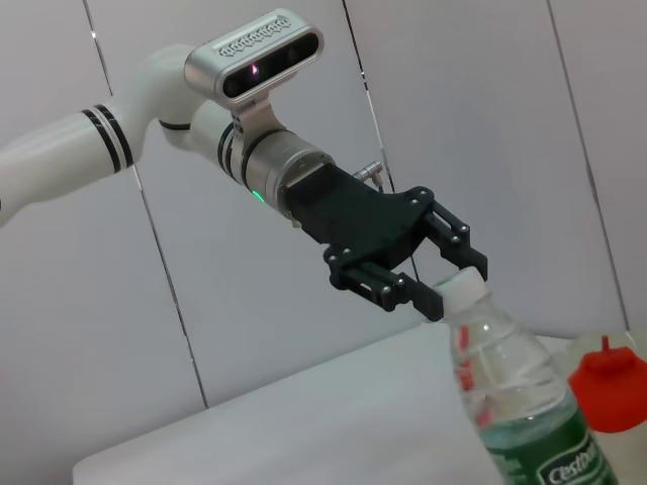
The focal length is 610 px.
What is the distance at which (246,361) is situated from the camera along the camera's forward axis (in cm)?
95.5

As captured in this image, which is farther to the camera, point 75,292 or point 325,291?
point 325,291

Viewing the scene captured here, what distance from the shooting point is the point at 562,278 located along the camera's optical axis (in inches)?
30.59

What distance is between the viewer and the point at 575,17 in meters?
0.652

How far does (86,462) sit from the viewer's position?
821 mm

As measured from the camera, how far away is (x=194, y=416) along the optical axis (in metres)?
0.892

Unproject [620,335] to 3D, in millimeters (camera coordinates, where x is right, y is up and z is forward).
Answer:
(276, -88, 590)

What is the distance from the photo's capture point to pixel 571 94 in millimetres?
683

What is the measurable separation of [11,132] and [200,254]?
303mm

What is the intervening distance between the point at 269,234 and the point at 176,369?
0.810 feet

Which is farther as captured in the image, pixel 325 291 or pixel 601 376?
pixel 325 291

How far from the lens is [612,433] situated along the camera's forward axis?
435 millimetres

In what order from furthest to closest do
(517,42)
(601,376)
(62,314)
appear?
(62,314) → (517,42) → (601,376)

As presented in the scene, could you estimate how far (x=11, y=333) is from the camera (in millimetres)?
843

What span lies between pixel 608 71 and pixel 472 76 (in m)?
0.202

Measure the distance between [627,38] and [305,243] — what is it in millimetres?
543

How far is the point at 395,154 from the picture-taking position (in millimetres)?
1006

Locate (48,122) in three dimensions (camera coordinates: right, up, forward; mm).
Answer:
(-392, 169, 859)

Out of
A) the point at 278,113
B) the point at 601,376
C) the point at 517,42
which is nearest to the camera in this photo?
the point at 601,376

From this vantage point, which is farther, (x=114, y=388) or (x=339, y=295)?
(x=339, y=295)

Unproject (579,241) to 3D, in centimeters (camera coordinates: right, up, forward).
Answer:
(29.7, 0.2, 73.5)

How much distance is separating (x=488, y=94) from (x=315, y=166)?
0.423m

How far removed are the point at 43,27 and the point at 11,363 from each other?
46.6 cm
